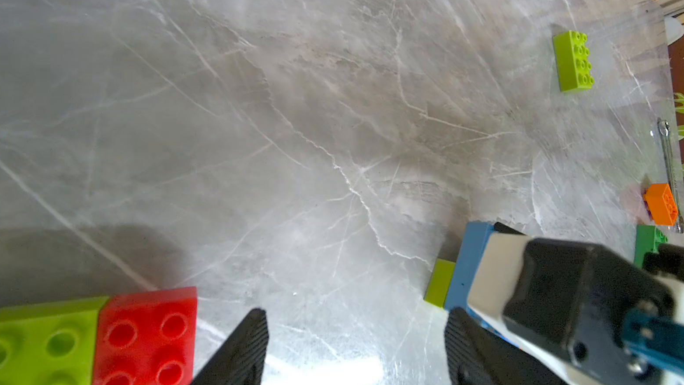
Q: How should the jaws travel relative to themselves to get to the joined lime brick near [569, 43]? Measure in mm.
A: 248 to the right; 46 up; 299 forward
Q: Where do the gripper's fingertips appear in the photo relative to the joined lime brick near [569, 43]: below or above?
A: below
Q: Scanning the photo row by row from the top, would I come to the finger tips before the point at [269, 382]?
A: yes
